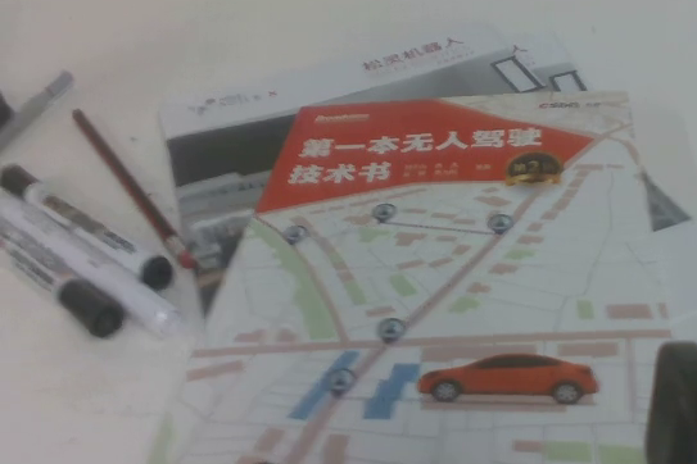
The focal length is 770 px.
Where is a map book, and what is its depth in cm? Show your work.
Pixel: (420, 368)
Opposite edges: (209, 317), (668, 326)
Size in the image = sqrt((668 - 209)^2 + (326 - 317)^2) = 459 px
Physical size: about 17.9 cm
Distance from the camera = focal length * physical size / size in the image = 770 * 17.9 / 459 = 30.0 cm
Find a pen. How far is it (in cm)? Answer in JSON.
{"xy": [163, 228], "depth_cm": 40.0}
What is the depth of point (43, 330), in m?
0.355
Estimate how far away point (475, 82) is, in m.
0.465
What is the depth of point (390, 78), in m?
0.485
